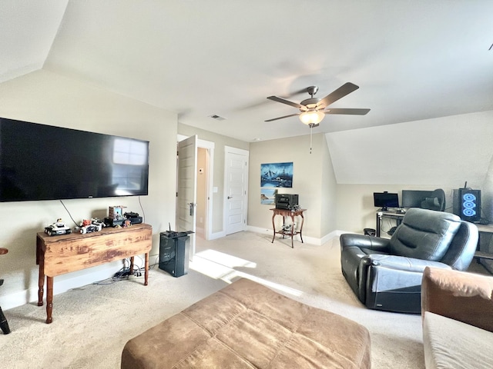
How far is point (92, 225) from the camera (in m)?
2.162
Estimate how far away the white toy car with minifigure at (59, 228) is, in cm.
199.8
